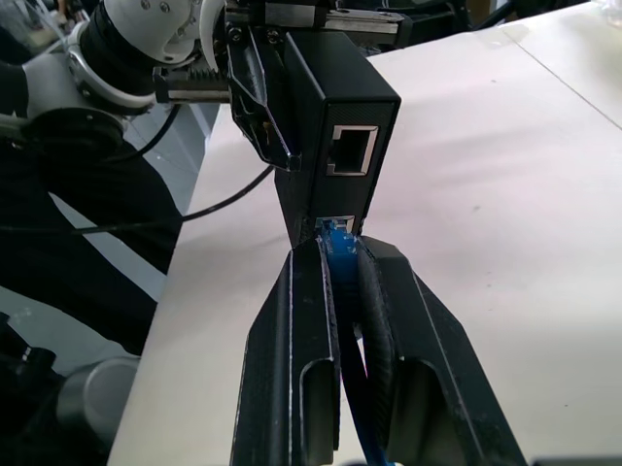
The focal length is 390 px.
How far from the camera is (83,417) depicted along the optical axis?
36.5cm

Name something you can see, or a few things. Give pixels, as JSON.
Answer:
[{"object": "blue Ethernet cable", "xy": [339, 246]}]

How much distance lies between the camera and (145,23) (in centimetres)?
20.8

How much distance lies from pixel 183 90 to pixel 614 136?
34.1 cm

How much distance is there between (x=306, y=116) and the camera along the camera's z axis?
0.10 metres

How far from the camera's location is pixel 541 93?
0.38m

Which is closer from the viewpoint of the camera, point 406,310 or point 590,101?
point 406,310

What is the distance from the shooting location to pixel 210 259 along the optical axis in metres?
0.32

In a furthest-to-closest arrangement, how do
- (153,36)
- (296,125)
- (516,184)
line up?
(516,184)
(153,36)
(296,125)

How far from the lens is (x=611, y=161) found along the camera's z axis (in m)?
0.29

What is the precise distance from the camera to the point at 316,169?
98mm

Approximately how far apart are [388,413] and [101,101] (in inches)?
10.27

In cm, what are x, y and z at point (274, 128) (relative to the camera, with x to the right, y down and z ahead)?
(-0.8, -2.9, 10.6)

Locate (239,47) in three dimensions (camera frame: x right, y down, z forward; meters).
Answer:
(-0.022, -0.062, 0.127)

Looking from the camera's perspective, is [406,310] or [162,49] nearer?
[406,310]

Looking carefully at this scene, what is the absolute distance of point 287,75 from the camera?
4.30 inches

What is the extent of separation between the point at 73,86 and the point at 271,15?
0.19 meters

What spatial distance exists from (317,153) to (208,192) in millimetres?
312
